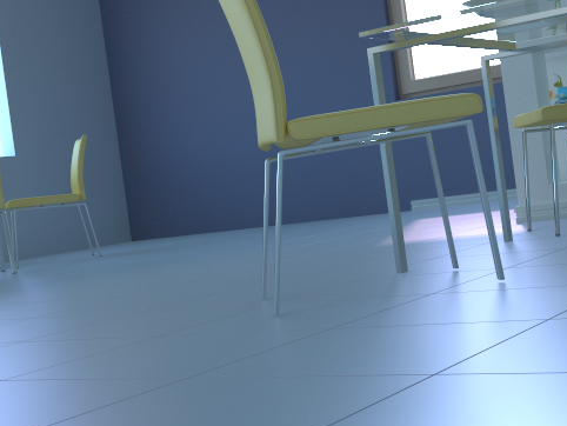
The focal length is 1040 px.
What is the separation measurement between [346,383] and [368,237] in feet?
10.0

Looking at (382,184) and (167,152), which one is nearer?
(382,184)

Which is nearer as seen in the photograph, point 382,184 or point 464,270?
point 464,270

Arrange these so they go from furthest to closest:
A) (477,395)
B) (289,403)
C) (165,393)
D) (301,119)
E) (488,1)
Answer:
(488,1) > (301,119) > (165,393) > (289,403) > (477,395)

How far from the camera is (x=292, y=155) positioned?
2350 mm

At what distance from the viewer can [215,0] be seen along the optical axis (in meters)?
7.44

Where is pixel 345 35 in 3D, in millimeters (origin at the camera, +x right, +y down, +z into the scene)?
(406, -1162, 6820)

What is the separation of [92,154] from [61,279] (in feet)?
12.3

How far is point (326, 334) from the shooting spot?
1.67m

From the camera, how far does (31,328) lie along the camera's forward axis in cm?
244

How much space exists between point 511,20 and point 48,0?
5.96m

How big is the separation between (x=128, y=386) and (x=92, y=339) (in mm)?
631

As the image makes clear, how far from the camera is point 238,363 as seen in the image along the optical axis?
152 centimetres

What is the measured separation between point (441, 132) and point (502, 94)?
1.56 feet

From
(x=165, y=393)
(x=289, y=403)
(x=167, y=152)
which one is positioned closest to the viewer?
(x=289, y=403)

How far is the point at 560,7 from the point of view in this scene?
2223 mm

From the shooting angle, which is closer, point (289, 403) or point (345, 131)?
point (289, 403)

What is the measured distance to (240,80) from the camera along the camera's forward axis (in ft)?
24.2

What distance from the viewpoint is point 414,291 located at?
2.10m

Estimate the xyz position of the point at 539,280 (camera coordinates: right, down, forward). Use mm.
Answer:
(494, 131, 1984)

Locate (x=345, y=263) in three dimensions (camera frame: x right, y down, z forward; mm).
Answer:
(184, 148, 3095)

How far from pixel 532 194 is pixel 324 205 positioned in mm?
3304

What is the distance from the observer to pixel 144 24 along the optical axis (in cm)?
786
